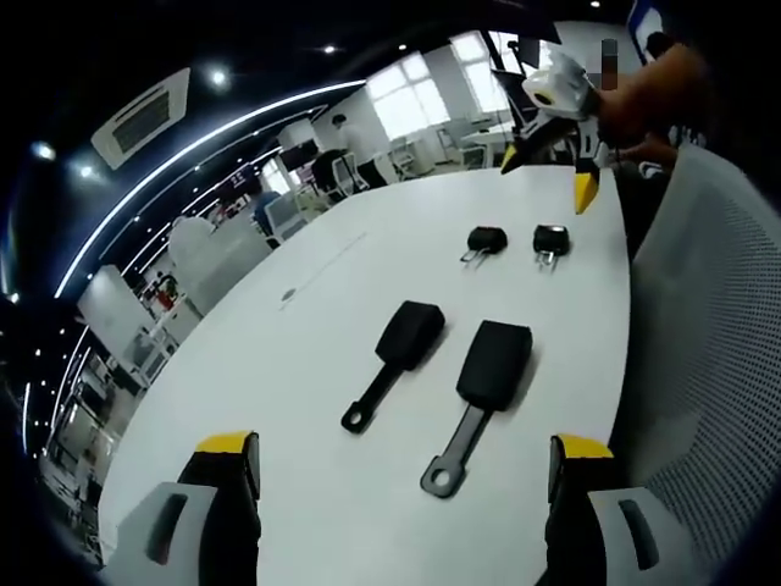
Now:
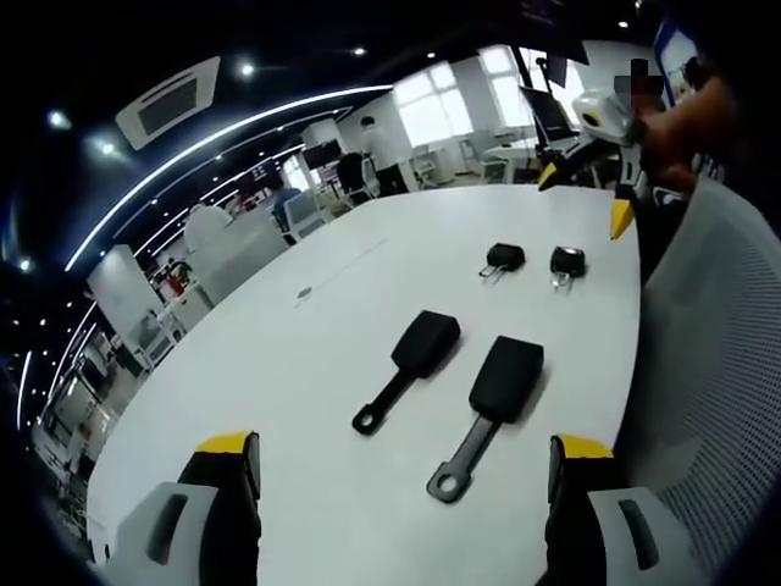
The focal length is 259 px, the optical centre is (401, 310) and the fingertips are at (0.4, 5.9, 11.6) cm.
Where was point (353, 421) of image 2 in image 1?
[342, 420]
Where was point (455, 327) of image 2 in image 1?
[439, 316]
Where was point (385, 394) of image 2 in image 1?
[372, 390]
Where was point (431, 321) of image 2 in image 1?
[413, 311]
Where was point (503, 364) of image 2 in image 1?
[490, 349]
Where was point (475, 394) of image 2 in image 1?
[463, 383]
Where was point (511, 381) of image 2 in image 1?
[499, 367]
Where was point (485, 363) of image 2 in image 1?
[470, 349]
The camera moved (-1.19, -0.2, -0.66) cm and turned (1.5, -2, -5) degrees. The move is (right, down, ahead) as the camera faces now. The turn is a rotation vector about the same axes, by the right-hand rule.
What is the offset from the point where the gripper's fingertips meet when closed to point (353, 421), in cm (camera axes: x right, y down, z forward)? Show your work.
In image 1: (342, 420)
Lens distortion: too large to triangulate
Depth ≈ 24.8 cm
Right of the camera ≈ -5.0 cm
Down from the camera ≈ 11.5 cm
From the fingertips = (right, down, depth) − fingertips = (-5.0, 11.5, 24.8) − (0.4, 5.9, 11.6) = (-5.4, 5.6, 13.2) cm
Would closing now pinch that exact spot? no
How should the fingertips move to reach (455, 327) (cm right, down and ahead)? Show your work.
In image 1: (439, 316)
Lens distortion: small
With the camera's turn undone = (439, 316) rotated by (-1.5, 2, 5) degrees = (447, 327)
Shift in x = 447 − 455 = -8 px, too small to triangulate
Depth ≈ 28.4 cm
Right of the camera ≈ 6.1 cm
Down from the camera ≈ 1.9 cm
From the fingertips = (right, down, depth) − fingertips = (6.1, 1.9, 28.4) − (0.4, 5.9, 11.6) = (5.7, -4.0, 16.8) cm
Would closing now pinch that exact spot? no
